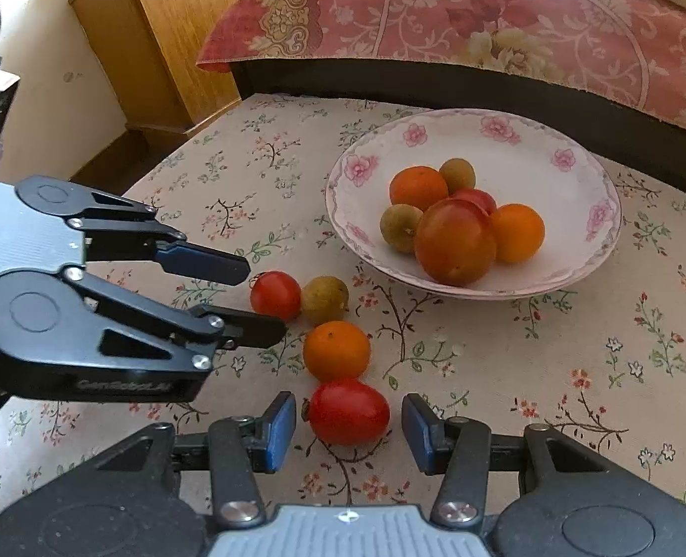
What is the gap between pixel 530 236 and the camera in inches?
6.84

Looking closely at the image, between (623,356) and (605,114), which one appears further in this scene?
(605,114)

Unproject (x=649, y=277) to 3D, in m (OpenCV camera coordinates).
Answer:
(0.187, -0.006, 0.171)

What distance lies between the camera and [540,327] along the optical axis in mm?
173

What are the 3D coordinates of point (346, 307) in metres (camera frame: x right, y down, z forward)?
(0.002, 0.015, 0.197)

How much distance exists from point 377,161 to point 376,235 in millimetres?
70

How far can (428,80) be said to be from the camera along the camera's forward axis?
0.310 metres

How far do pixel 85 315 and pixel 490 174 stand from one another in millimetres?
251

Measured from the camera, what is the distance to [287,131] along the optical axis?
357 millimetres

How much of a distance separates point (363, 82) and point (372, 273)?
246mm

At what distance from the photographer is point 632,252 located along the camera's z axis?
185 mm

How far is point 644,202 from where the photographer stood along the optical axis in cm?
20.7

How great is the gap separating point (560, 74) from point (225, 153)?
320mm

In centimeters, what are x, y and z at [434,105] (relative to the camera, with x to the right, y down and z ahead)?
(8.7, -16.9, 32.5)

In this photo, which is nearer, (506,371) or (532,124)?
(506,371)

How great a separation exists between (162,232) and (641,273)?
276 mm

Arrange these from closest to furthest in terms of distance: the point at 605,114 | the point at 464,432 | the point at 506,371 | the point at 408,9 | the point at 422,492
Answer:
the point at 464,432, the point at 422,492, the point at 506,371, the point at 605,114, the point at 408,9

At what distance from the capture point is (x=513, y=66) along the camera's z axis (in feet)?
0.817

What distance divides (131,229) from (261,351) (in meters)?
0.096

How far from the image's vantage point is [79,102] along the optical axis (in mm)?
830

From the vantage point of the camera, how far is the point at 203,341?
5.47 inches

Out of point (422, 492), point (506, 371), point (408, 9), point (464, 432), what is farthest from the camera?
point (408, 9)

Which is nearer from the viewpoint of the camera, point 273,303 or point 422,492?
point 422,492
